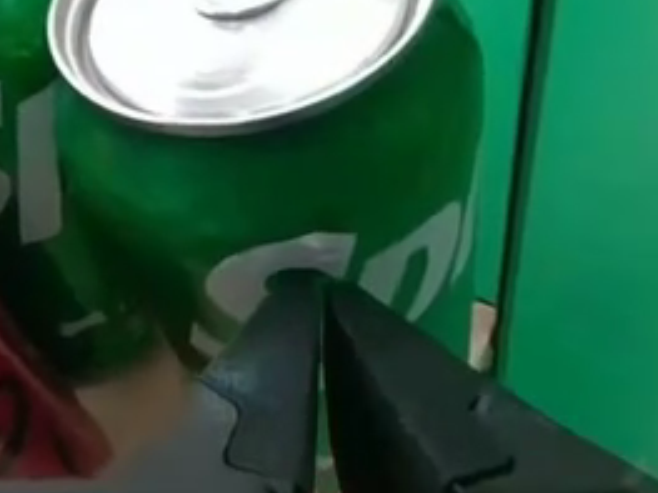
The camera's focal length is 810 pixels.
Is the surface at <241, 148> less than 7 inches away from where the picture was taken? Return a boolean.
true
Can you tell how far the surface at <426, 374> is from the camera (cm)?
about 7.9 centimeters
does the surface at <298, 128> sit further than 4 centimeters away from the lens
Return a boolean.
true
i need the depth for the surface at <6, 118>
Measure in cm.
about 13.2 centimeters
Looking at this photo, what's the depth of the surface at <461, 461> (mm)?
about 64 millimeters
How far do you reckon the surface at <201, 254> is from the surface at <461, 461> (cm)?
about 5.1 centimeters
